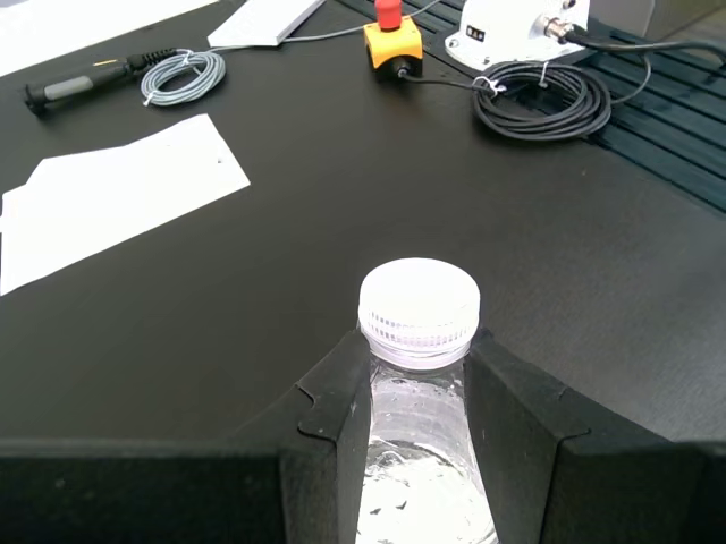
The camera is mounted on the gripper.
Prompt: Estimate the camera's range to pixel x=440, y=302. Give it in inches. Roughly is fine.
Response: 4

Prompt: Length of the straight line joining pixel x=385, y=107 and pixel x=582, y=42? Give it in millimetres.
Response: 276

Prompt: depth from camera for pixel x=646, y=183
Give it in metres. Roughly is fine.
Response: 0.47

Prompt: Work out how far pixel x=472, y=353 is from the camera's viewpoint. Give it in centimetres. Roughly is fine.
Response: 9

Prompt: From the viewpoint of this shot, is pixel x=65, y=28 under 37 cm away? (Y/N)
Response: N

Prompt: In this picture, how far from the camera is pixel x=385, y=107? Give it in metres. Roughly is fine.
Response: 0.63

